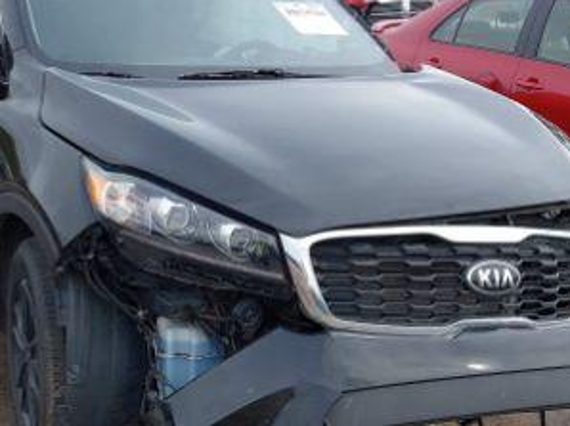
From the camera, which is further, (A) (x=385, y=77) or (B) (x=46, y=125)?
(A) (x=385, y=77)

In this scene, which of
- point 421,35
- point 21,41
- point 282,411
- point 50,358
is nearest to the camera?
point 282,411

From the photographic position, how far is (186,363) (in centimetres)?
276

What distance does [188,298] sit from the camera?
274 cm

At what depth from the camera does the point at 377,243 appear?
8.98 ft

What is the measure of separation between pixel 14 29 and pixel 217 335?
1.55 metres

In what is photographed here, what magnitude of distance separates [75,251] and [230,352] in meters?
0.53

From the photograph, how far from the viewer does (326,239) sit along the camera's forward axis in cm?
267

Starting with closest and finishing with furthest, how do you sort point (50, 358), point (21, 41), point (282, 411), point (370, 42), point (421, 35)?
point (282, 411) < point (50, 358) < point (21, 41) < point (370, 42) < point (421, 35)

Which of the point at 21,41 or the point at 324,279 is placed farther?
the point at 21,41

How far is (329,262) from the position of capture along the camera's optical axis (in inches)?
105

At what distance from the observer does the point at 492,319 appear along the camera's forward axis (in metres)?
2.78

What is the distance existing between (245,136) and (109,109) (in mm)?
415

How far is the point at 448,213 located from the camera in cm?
282

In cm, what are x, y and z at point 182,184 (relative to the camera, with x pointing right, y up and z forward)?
(-27, 8, 276)

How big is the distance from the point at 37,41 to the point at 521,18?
435cm

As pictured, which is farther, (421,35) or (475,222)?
(421,35)

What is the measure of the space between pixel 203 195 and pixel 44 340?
0.71 m

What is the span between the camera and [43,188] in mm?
3083

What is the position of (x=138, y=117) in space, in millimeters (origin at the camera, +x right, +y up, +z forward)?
(-420, 274, 2991)

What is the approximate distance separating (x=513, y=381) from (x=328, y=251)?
57 centimetres

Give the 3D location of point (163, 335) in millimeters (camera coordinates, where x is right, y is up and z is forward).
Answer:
(-325, -327, 2779)

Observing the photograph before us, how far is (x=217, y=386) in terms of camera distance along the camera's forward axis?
8.50ft
